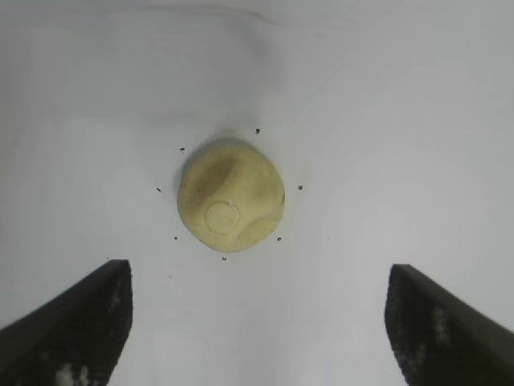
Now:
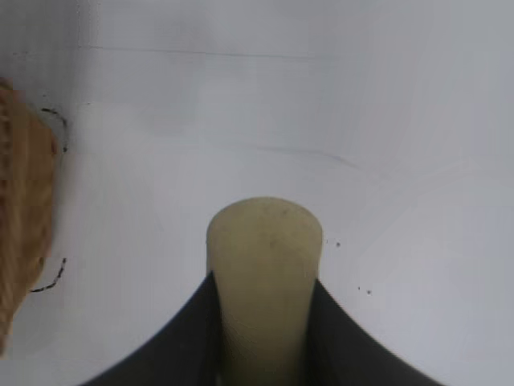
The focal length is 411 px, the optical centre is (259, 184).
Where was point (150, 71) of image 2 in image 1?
out of view
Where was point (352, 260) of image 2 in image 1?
[285, 144]
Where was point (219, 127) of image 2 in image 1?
out of view
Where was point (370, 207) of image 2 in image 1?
[303, 70]
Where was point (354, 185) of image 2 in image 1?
[280, 42]
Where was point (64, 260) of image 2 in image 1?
out of view
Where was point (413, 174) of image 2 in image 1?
[357, 19]
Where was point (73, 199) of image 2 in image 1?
out of view
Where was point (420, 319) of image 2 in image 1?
[374, 211]
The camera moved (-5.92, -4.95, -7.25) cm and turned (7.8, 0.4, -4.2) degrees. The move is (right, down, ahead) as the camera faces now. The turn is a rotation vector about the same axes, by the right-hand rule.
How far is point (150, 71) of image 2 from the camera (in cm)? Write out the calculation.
Match in image 1: out of view, so can't triangulate
Depth by eye ~ 31.9 cm
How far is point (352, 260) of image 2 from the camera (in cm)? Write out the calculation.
Match in image 1: (285, 144)
Lens distortion: small
With the camera's turn undone = (285, 144) rotated by (-7.8, -0.4, 4.2) degrees = (283, 202)
Shift in x = 283 - 352 = -69 px
Pixels from centre = 283 - 259 = 24 px
Depth = (focal length * move right - pixels from centre * move ahead) / shift = (411 * (-5.92) - 24 * (-7.25)) / (-69) = (-2433.12 - (-174)) / (-69) = -2259.12 / (-69) = 32.7 cm
